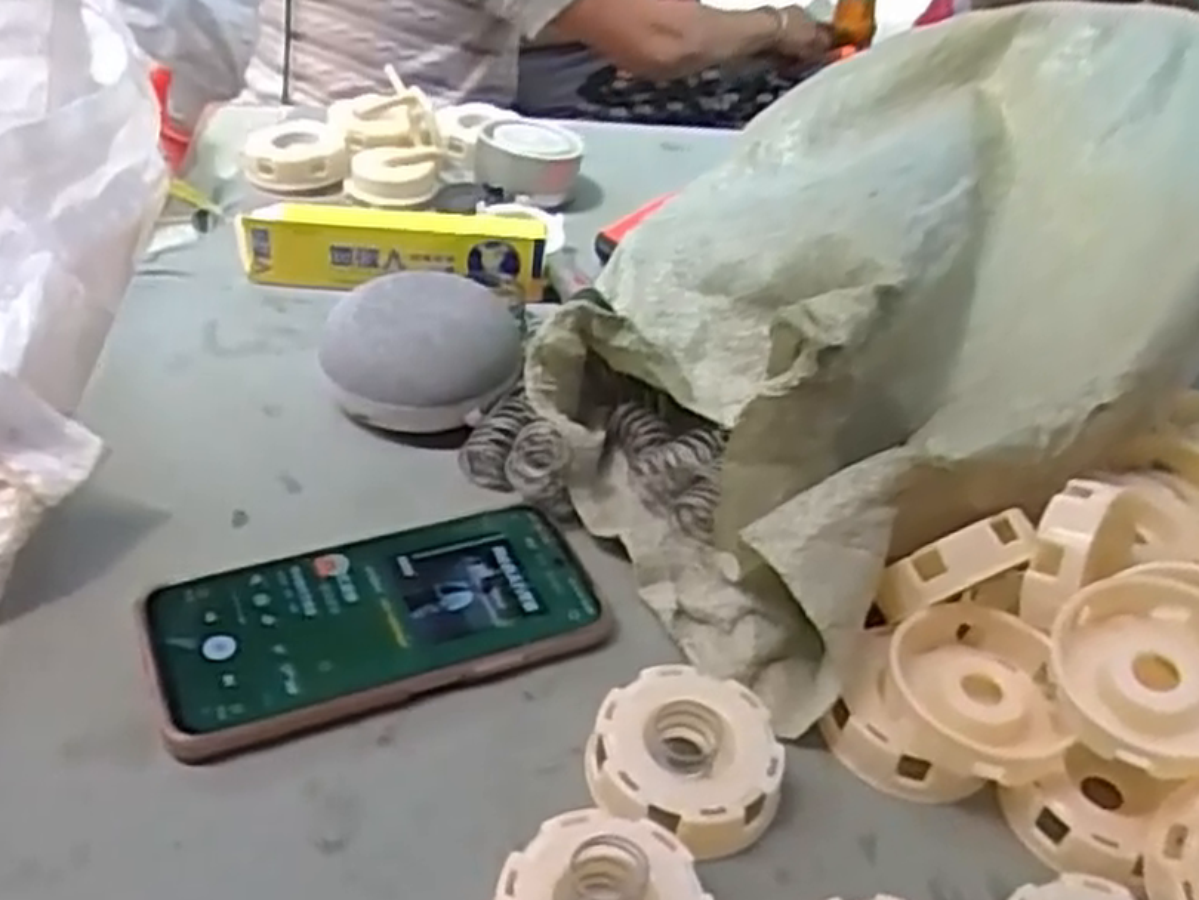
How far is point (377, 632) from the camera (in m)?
0.421
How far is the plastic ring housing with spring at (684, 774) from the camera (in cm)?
38.7
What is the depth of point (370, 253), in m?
0.602
